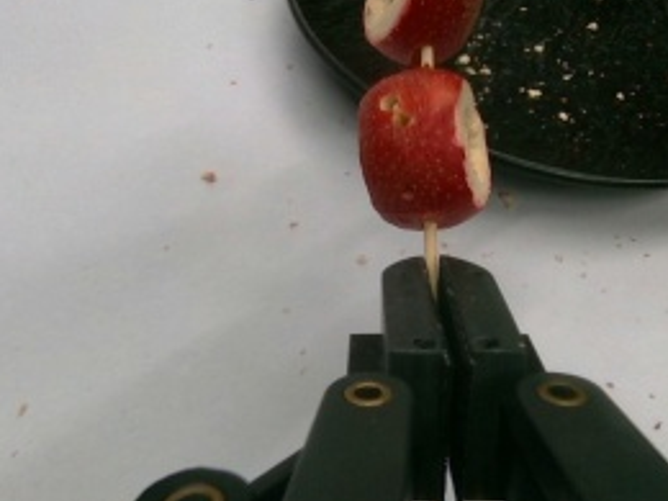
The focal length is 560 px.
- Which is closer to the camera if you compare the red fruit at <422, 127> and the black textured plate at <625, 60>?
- The closer one is the red fruit.
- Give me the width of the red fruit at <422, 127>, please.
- I'd say 20 millimetres.
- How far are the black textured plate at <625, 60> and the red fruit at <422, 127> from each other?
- Straight line: 187 millimetres.
